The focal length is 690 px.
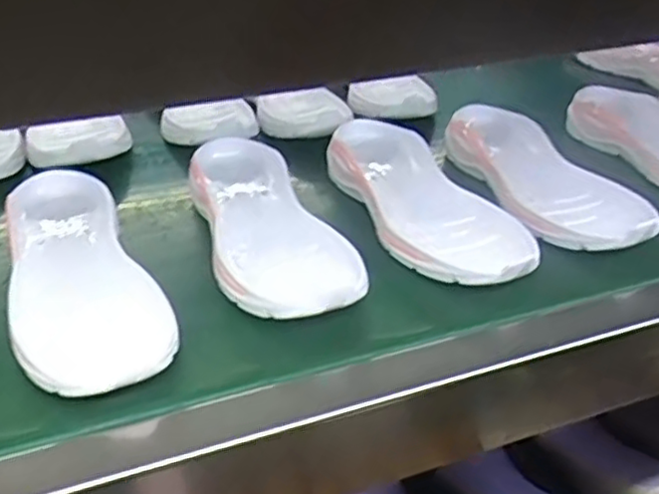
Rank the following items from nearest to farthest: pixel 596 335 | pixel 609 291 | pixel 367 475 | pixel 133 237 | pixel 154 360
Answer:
pixel 154 360
pixel 596 335
pixel 609 291
pixel 133 237
pixel 367 475

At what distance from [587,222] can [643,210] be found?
4.1 cm

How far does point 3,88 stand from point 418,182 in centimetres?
37.0

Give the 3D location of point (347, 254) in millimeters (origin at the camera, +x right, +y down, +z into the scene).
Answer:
(14, 5, 508)

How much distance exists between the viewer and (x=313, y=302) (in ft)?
1.518

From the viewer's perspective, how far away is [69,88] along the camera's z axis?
0.586 metres

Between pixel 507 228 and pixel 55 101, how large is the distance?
0.396m

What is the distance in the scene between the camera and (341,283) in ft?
1.563

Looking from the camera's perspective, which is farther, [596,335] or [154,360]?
[596,335]

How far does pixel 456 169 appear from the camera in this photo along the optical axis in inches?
26.48

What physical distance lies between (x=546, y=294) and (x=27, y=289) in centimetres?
36.7

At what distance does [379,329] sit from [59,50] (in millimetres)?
347

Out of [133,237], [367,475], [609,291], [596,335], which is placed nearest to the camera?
[596,335]

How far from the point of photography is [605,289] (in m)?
0.516

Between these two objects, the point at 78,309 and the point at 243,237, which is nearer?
the point at 78,309

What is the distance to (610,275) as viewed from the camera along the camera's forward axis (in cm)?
52.3

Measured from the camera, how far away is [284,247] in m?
0.535

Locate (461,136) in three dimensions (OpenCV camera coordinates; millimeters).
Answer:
(124, -104, 652)

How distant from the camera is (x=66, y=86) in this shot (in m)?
0.584

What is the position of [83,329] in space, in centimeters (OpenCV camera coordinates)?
(-15.6, 5.2, 43.7)

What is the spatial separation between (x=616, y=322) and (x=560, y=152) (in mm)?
199

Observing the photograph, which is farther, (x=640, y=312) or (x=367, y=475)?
(x=367, y=475)

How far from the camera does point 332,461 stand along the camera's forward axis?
0.839 metres
